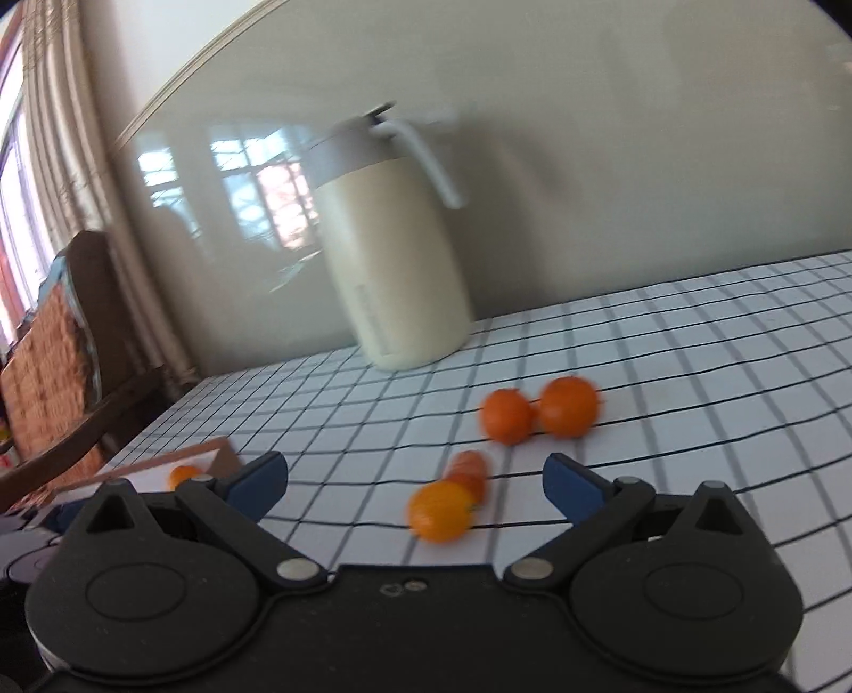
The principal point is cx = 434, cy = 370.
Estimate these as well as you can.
- Please state where the cream thermos jug is relative to the camera as three numbers (x, y, z) in cm, using axes x right, y up, z backward.
= (-2.9, 10.9, -38.8)
- Give me the signed offset of the black grid from the camera along each of the axes x right, y up, z backward, in cm.
= (22.6, -1.0, -23.2)
